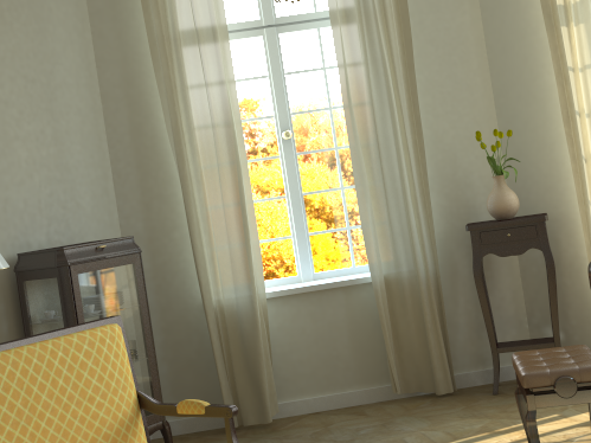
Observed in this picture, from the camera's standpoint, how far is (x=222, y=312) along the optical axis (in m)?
7.02

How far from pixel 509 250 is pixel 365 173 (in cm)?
106

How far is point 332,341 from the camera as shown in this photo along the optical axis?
7.24m

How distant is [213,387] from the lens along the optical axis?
7128mm

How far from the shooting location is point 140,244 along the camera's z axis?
705cm

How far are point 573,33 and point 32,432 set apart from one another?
14.7ft

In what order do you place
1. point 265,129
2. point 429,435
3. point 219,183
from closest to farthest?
point 429,435 → point 219,183 → point 265,129

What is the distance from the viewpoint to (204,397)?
712cm

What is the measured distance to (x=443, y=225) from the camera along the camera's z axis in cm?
734

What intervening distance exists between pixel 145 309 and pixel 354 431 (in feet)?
4.86

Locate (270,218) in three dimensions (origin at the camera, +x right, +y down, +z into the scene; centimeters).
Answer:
(-18, -2, 749)

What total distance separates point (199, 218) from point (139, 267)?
2.40 ft

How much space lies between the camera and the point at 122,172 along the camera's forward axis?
704 cm

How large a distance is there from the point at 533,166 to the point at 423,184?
30.3 inches

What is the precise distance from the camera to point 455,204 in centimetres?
736

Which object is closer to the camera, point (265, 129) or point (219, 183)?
point (219, 183)

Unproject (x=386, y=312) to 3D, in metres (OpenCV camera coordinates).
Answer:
(0.61, 0.61, 7.14)

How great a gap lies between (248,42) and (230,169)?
1096 millimetres

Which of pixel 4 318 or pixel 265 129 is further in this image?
pixel 265 129

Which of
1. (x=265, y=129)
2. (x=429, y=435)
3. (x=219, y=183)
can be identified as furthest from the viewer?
(x=265, y=129)

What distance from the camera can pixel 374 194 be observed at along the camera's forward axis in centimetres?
715

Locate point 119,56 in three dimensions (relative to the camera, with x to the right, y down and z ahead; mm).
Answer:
(-1195, -1119, 7027)
